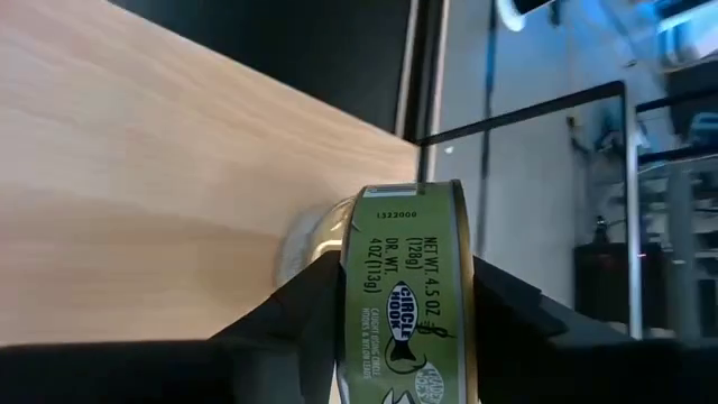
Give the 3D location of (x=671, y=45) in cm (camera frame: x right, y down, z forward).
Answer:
(300.2, -155.2, 352.4)

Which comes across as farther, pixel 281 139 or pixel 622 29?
pixel 622 29

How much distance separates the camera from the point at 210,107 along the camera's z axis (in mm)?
178

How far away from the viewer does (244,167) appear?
0.611 ft

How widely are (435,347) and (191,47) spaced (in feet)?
0.574

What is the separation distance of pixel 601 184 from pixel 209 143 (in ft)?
10.447

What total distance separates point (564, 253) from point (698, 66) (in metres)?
2.593

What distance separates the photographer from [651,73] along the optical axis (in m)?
3.533

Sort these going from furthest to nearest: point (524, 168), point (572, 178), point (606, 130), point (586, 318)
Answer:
point (606, 130), point (572, 178), point (524, 168), point (586, 318)

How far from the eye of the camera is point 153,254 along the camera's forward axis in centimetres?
15.9

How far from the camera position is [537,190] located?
2.179m

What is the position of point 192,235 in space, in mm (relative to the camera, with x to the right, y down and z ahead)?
(-80, 14, 169)

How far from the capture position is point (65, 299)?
0.456 ft

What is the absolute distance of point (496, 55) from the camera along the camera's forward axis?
199.4cm

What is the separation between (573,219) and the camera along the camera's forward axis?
95.75 inches

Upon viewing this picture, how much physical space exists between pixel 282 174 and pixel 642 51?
176.71 inches

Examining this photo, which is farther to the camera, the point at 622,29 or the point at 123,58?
the point at 622,29

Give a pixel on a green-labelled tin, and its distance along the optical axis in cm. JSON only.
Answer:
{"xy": [410, 285], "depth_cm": 8.2}
